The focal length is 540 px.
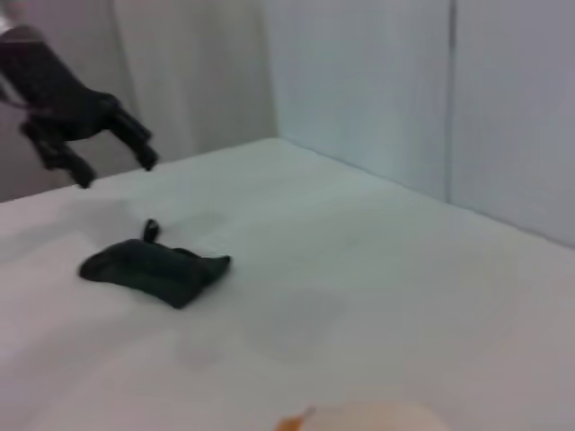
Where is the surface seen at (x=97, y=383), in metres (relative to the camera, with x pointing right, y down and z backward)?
(-0.146, 0.124, -0.408)

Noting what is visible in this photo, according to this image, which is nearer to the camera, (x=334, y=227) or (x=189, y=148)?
(x=334, y=227)

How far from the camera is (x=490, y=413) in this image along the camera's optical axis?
35.5 centimetres

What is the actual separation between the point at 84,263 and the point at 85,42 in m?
1.018

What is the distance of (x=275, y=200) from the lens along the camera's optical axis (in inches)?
26.82

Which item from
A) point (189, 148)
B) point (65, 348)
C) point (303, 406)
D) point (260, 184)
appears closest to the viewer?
point (303, 406)

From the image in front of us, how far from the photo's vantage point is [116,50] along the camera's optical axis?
1.433m

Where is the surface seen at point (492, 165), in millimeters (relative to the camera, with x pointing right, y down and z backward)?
(208, -54, -571)

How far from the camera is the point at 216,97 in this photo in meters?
1.336

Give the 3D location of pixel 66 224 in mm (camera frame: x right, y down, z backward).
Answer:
(-276, 9, -667)

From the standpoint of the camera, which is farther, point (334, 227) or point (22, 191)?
point (22, 191)

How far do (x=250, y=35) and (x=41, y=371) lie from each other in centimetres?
92.1

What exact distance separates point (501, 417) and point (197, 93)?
118.1 centimetres

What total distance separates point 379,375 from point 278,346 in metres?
0.083

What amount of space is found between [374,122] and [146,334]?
400 millimetres

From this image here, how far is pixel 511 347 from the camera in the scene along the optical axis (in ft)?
1.342

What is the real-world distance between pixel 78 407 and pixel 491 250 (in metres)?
0.388

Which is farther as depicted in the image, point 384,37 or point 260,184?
point 260,184

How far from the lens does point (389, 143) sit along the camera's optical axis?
691 millimetres

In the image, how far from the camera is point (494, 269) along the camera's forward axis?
0.503 meters

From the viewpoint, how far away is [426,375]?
15.40 inches

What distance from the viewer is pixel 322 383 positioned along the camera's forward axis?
0.390m

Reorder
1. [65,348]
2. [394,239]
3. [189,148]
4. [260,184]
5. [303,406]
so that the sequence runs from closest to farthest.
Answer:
[303,406] < [65,348] < [394,239] < [260,184] < [189,148]
